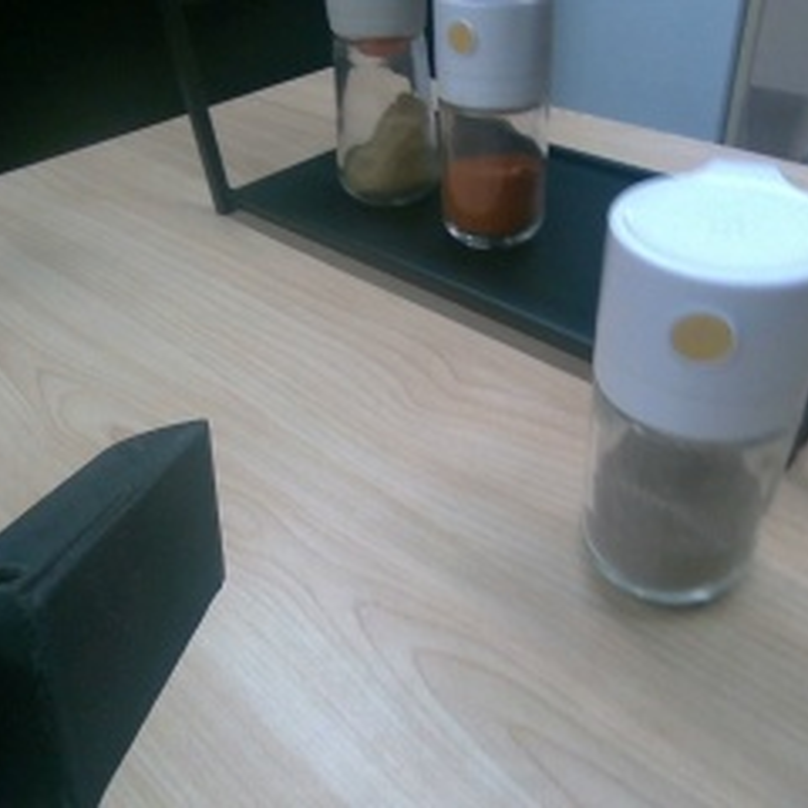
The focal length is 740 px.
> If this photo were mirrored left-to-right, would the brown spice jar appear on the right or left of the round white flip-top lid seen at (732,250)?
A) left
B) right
B)
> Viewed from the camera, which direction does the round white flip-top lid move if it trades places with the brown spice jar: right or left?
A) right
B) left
B)
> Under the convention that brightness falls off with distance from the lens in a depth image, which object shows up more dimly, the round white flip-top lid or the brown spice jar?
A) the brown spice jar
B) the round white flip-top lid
A)
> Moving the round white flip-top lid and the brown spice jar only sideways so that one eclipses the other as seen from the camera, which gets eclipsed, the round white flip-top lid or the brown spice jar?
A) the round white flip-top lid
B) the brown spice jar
B)
